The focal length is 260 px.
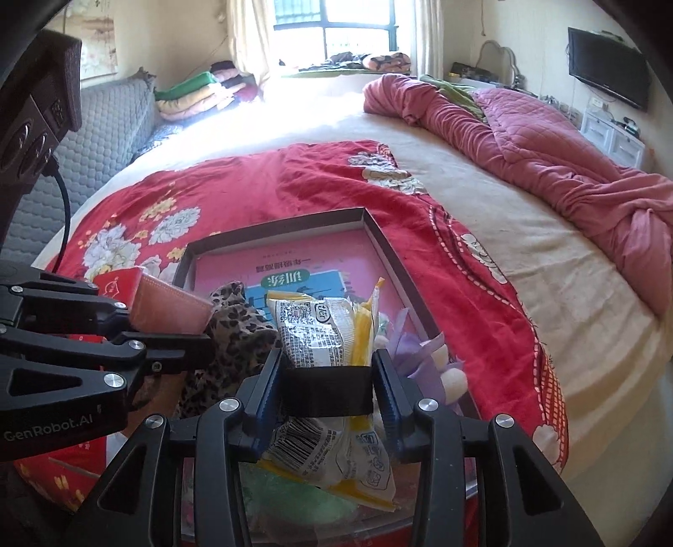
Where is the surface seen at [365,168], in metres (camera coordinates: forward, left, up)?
(0.436, -0.062, 0.218)

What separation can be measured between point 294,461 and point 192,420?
4.5 centimetres

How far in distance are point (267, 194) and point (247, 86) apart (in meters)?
2.317

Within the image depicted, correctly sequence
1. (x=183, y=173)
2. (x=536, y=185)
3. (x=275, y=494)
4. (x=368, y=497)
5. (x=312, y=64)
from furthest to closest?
(x=312, y=64) > (x=183, y=173) > (x=536, y=185) > (x=275, y=494) > (x=368, y=497)

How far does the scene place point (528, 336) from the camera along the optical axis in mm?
187

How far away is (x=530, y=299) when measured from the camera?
0.745 ft

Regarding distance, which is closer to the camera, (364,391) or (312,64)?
(364,391)

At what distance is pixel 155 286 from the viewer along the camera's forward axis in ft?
0.321

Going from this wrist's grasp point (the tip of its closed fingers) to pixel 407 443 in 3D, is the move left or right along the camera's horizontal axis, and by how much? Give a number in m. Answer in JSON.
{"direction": "right", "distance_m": 0.021}

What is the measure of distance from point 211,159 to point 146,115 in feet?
4.131

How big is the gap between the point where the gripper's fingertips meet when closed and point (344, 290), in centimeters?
13.0

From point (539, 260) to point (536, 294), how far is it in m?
0.076

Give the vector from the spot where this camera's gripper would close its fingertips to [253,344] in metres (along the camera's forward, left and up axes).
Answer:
(0.005, 0.044, 0.006)

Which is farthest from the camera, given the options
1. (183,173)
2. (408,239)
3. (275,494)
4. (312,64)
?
(312,64)

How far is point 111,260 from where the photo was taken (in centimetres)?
34.2

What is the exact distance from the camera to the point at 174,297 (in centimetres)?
10.5

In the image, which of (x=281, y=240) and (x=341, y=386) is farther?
(x=281, y=240)

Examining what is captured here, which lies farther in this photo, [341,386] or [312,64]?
[312,64]

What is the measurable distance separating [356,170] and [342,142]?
0.199 meters

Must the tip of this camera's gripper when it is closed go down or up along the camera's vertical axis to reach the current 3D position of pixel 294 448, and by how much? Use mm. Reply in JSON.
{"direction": "down", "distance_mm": 28}

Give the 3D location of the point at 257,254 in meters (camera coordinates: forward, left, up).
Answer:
(0.294, 0.087, 0.039)

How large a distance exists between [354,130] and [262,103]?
1926 mm

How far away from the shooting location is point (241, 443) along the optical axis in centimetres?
6.5

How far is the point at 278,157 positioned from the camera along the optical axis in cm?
52.8

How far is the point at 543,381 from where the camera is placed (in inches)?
6.22

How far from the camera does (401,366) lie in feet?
0.424

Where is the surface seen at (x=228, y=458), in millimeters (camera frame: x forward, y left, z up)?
(56, 28, -47)
